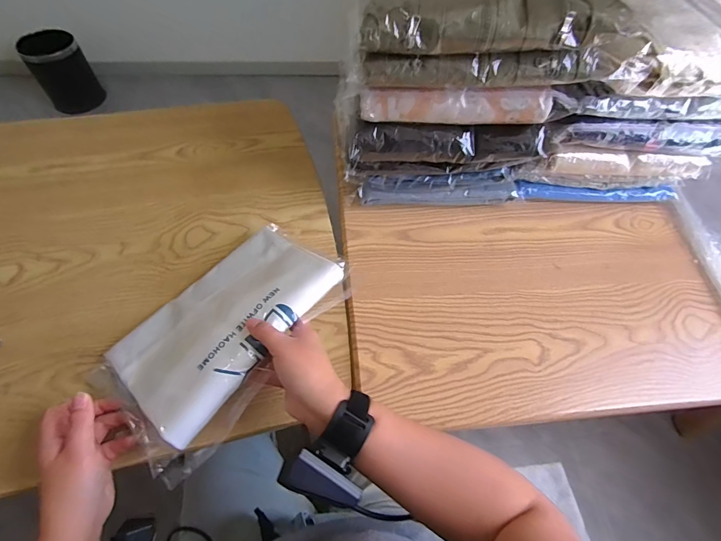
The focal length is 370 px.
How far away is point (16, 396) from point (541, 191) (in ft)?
2.466

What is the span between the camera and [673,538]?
3.655ft

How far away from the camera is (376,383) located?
0.443m

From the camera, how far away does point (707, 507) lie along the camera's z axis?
42.93 inches

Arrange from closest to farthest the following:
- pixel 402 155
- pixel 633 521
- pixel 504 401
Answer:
1. pixel 504 401
2. pixel 402 155
3. pixel 633 521

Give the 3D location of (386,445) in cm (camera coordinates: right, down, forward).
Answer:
(2.3, 15.3, 32.4)

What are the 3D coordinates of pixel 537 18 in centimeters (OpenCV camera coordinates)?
(17.6, -24.9, 36.7)

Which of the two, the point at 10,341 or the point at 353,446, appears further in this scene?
the point at 10,341

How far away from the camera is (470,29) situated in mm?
368

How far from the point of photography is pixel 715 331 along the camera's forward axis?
51.4 cm

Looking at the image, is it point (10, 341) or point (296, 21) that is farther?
point (296, 21)

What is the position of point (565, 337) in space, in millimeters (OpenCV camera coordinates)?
(272, 89, 493)

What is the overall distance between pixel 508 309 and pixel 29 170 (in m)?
0.759

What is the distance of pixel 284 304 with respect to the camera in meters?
0.400

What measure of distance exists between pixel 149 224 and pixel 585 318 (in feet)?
2.091

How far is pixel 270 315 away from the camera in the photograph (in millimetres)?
393

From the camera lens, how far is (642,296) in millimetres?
540

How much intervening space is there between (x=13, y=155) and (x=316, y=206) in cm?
50.5

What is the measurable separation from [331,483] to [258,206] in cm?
41.0

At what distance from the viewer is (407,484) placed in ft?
1.036

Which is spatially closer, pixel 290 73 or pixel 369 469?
pixel 369 469

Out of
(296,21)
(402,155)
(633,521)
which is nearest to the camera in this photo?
(402,155)

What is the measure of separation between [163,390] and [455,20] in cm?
46.4
